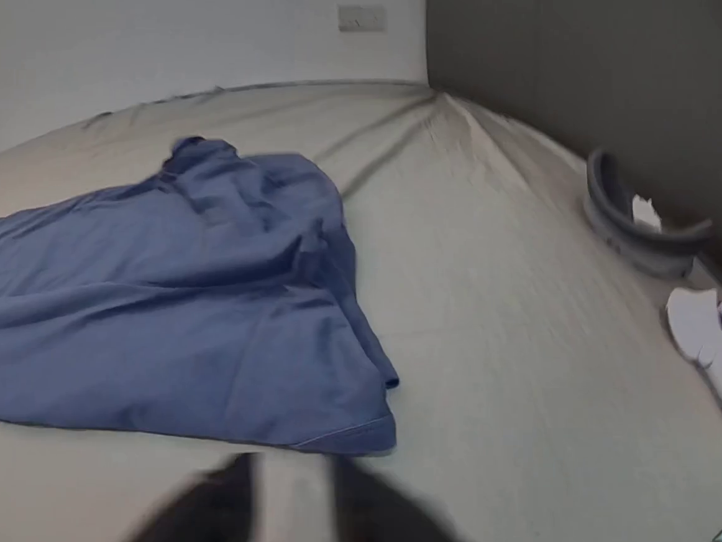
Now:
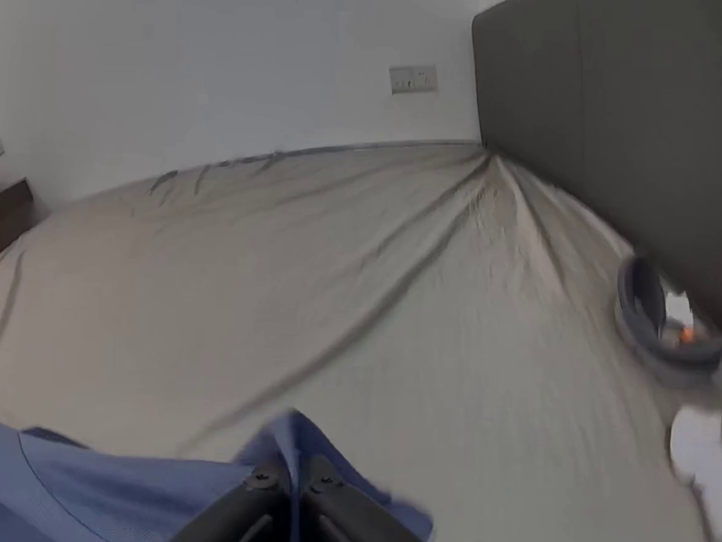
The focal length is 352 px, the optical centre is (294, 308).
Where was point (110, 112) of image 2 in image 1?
[44, 55]
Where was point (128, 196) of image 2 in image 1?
[59, 138]
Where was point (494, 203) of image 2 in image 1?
[446, 123]
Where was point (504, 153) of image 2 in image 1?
[452, 91]
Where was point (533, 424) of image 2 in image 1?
[526, 292]
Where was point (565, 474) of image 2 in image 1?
[574, 340]
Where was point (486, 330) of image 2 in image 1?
[456, 212]
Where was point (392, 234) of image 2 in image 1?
[343, 140]
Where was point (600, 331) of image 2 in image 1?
[572, 221]
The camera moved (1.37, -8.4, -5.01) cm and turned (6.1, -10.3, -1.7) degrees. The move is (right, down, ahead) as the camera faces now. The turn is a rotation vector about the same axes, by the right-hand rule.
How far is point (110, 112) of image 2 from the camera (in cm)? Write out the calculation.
Same point in image 1: (44, 55)
Lens distortion: too large to triangulate
Depth ≈ 128.2 cm
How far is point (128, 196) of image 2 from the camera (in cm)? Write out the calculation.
Same point in image 1: (59, 138)
Lens distortion: too large to triangulate
Depth ≈ 124.3 cm
